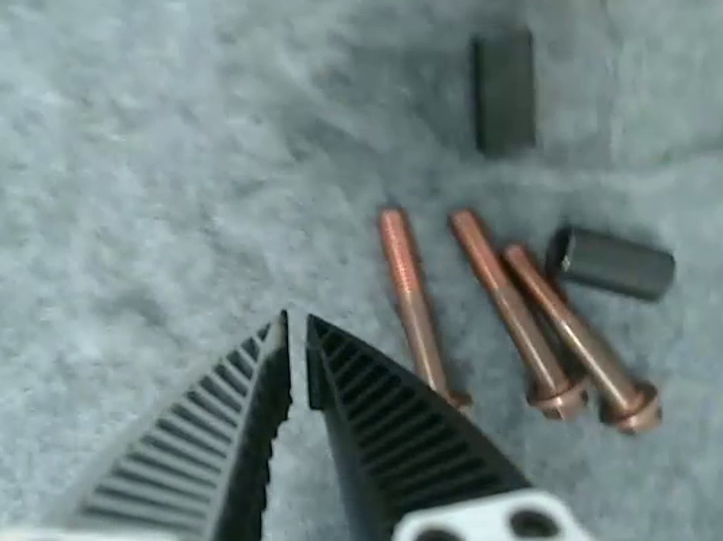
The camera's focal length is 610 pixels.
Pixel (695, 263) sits 188 mm from the camera.
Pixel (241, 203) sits 187 mm from the camera.
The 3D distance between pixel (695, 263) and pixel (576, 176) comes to 45 mm.
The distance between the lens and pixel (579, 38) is 181 mm.
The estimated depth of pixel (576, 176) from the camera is 187 mm.
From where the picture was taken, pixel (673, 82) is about 181 mm away.
